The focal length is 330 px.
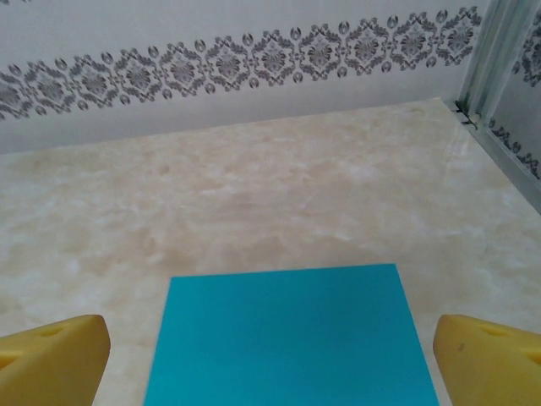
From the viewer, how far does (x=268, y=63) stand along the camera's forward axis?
0.434 meters

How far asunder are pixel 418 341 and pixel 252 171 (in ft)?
0.791

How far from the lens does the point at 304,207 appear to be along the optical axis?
339 mm

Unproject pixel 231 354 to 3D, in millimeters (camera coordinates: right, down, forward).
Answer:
(-29, 109, 243)

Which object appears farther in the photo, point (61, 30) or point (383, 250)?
point (61, 30)

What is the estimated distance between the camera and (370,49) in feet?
1.410

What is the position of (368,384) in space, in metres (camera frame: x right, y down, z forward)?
(0.065, 0.119, 0.221)

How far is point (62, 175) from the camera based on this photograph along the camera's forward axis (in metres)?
0.419

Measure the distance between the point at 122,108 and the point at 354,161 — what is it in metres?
0.325

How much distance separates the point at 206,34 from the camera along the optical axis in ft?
1.329

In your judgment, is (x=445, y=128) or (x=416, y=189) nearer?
(x=416, y=189)

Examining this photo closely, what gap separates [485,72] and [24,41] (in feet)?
1.917

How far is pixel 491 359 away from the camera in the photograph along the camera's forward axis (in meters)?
0.072

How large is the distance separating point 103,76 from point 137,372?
0.368 m

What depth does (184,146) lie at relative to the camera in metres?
0.436

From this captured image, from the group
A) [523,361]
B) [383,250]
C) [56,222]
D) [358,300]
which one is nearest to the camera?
[523,361]

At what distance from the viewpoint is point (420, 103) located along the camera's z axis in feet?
1.490

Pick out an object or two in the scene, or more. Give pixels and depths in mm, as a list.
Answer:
- sheet (287, 331): 252 mm
